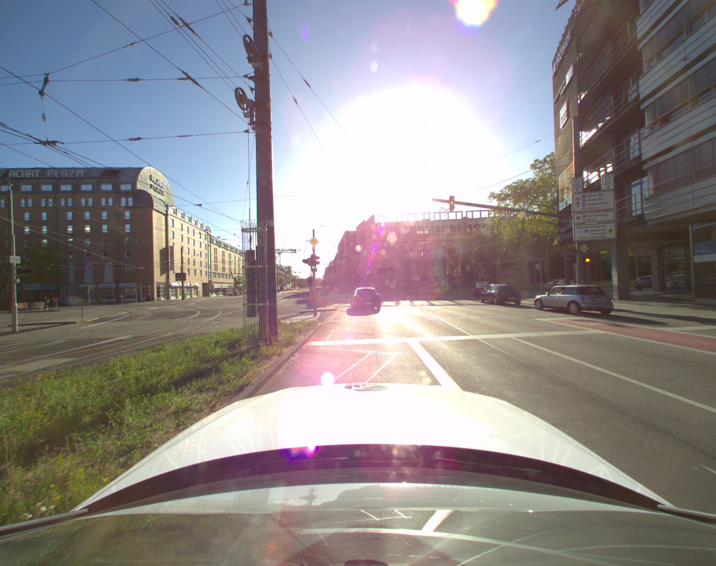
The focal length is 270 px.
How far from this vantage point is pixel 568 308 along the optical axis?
13280 millimetres

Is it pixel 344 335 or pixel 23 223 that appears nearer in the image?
pixel 344 335

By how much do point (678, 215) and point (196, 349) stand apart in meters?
20.9

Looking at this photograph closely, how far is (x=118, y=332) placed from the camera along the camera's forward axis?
1150 centimetres

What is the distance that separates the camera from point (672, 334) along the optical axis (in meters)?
7.41

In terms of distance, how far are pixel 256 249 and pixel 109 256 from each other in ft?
227

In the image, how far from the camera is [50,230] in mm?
54715

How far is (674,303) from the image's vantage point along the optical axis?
14179 mm

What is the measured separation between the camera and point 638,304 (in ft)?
48.2

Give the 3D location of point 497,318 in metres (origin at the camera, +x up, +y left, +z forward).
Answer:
(-1.57, -5.76, 11.49)

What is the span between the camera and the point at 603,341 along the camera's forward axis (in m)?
6.68

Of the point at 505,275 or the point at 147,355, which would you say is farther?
the point at 505,275

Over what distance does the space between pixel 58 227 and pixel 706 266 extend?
90.3 metres

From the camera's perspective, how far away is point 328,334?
8245 millimetres

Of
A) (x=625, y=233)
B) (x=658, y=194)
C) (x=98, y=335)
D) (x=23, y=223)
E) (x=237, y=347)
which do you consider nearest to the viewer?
(x=237, y=347)

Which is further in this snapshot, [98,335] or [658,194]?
[658,194]

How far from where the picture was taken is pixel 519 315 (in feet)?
40.7

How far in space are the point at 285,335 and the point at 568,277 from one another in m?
30.9

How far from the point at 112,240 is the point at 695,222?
8064 cm

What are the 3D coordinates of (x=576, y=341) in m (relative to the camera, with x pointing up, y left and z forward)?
(-1.49, -5.34, 6.71)

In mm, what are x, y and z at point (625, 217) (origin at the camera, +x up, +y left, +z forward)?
(4298, -17830, 18215)

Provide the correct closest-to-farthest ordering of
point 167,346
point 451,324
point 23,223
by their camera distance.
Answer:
1. point 167,346
2. point 451,324
3. point 23,223

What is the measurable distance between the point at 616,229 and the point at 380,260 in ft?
184
